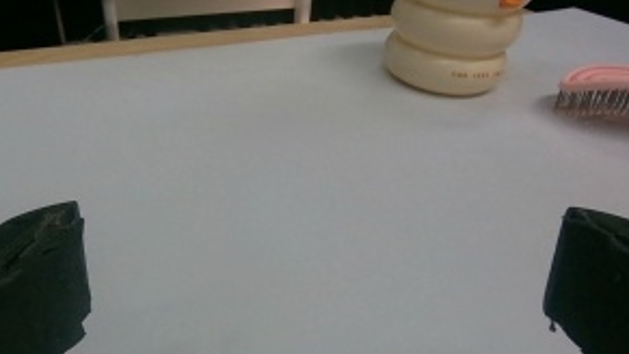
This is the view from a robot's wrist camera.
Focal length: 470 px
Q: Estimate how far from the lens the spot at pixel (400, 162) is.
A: 30.7 cm
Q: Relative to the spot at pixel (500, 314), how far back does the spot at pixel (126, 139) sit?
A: 8.4 cm
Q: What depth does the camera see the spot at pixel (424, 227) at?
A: 25.6 cm
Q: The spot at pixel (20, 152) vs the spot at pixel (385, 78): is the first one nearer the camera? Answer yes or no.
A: Yes
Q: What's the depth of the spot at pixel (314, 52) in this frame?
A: 45.8 cm
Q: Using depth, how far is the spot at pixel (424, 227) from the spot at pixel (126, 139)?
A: 19.2 cm
